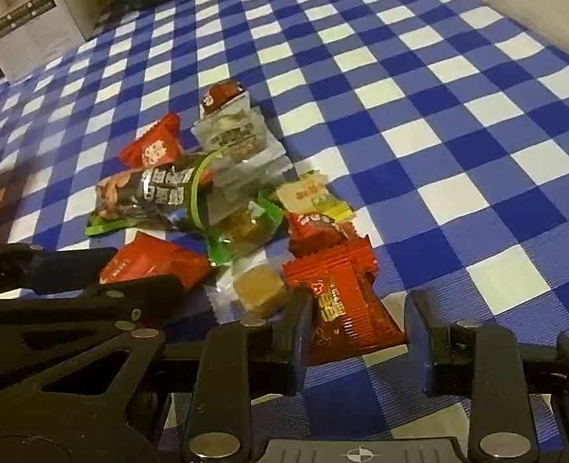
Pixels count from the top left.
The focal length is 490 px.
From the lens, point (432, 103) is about 294 mm away.
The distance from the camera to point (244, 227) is 246 mm.
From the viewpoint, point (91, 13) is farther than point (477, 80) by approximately 331 mm.
